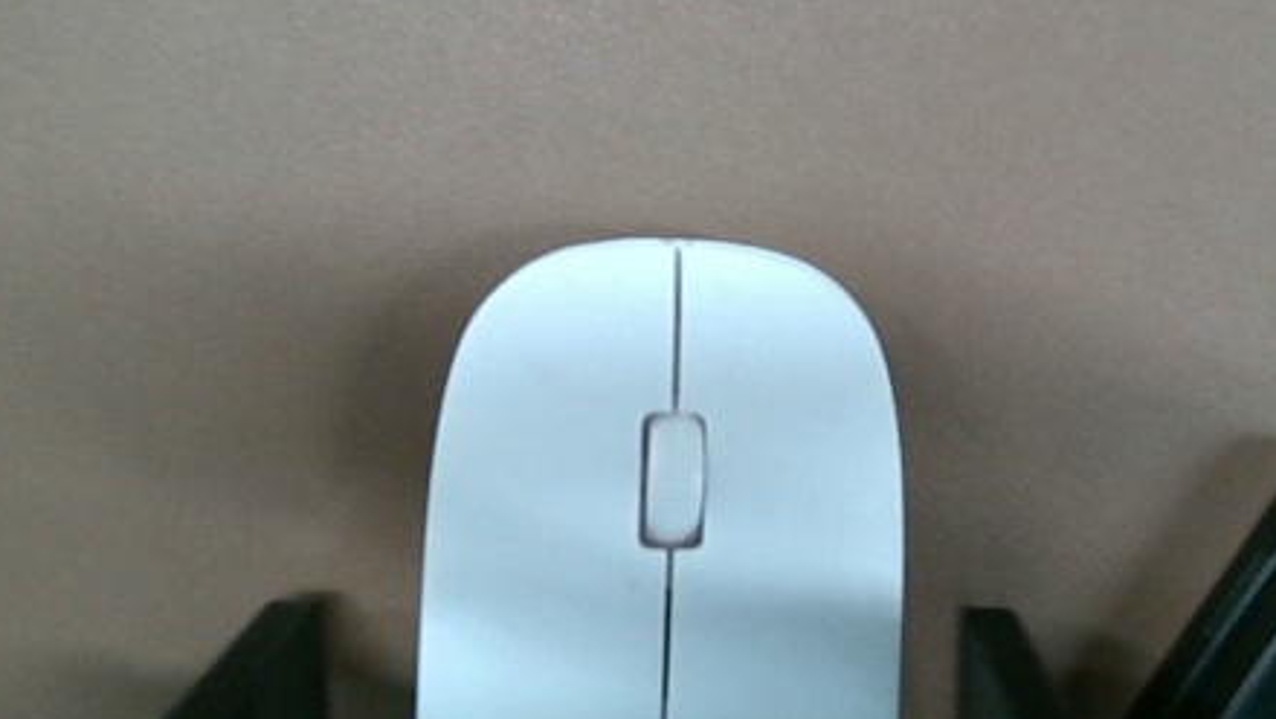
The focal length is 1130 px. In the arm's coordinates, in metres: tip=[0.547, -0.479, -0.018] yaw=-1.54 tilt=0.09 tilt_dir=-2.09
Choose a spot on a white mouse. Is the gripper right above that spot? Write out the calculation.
White mouse: at (662, 563)
Spot straight below the gripper: (643, 637)
Error right in the picture: about 0.003 m
Error up in the picture: about 0.025 m
Picture right, in the arm's axes = (cos(yaw), sin(yaw)) = (cos(-1.54), sin(-1.54)) = (0.031, -1.000)
Picture up, in the arm's axes = (-sin(yaw), cos(yaw)) = (1.000, 0.031)
Move = error right * picture right + error up * picture up = 0.003 * (0.031, -1.000) + 0.025 * (1.000, 0.031) = (0.025, -0.002) m
Target = tip + move = (0.547, -0.479) + (0.025, -0.002) = (0.572, -0.481) m
Distance to move = sqrt(0.025^2 + (-0.002)^2) = 0.025 m
Lined up (within 0.02 m)? 0.025 >= 0.02, so no
